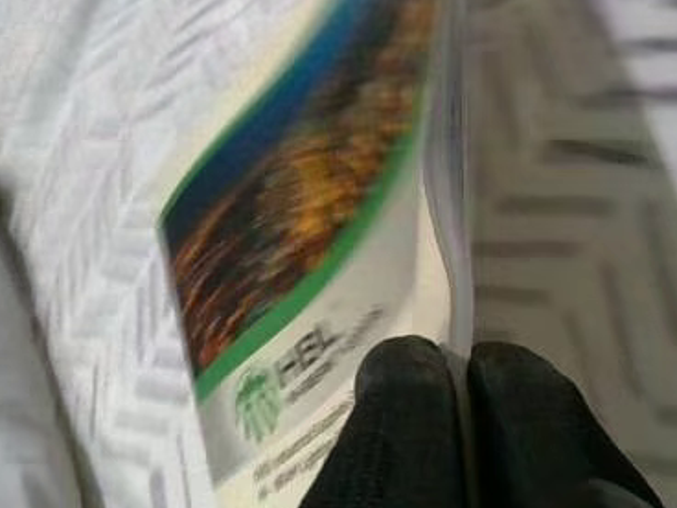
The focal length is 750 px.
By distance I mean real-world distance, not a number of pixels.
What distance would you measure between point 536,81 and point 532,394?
6.07 inches

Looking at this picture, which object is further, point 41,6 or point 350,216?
point 41,6

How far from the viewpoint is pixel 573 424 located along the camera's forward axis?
0.241ft

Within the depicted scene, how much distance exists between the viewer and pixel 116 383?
0.328 metres

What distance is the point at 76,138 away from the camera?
41.7cm

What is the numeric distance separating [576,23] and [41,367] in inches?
11.65

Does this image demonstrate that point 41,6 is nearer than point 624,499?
No

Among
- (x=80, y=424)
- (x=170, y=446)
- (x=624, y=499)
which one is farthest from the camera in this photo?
(x=80, y=424)

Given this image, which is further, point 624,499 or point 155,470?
point 155,470

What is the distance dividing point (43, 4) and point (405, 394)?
0.487 meters

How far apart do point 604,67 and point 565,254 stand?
0.053 metres

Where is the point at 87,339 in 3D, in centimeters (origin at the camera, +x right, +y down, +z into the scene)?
(-11.5, 4.0, 35.5)

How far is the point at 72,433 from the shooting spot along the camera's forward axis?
34.2 cm

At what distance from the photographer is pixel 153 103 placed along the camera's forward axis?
1.203 ft

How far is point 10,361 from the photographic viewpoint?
37.5cm

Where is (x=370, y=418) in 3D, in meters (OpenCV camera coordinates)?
(0.003, 0.017, 0.077)

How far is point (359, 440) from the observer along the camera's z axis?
0.242 ft

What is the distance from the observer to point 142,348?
320mm

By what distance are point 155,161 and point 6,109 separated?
19.6cm

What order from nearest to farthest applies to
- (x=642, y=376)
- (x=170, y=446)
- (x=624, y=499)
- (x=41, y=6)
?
(x=624, y=499) → (x=642, y=376) → (x=170, y=446) → (x=41, y=6)

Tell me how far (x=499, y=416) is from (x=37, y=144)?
427mm

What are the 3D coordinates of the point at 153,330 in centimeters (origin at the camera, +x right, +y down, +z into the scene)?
(-7.6, 3.2, 31.7)

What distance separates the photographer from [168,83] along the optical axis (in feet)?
1.184
